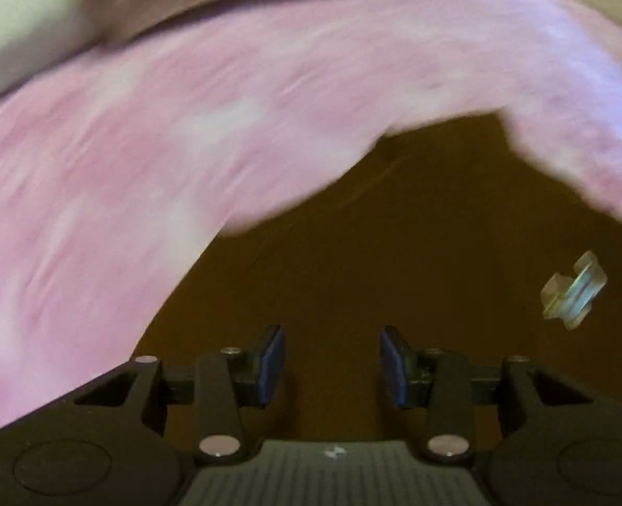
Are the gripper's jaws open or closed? They are open.
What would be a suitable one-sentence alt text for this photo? A gripper faces a dark brown item lying on a mottled pink and white cover, with a small shiny object to the right.
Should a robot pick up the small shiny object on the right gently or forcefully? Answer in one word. Gently
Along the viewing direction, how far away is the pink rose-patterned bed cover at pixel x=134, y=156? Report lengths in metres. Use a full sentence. The estimated depth of the pink rose-patterned bed cover at pixel x=134, y=156 from the camera is 0.291 meters.
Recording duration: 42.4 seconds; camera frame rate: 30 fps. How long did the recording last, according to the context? The recording lasted 42.4 seconds.
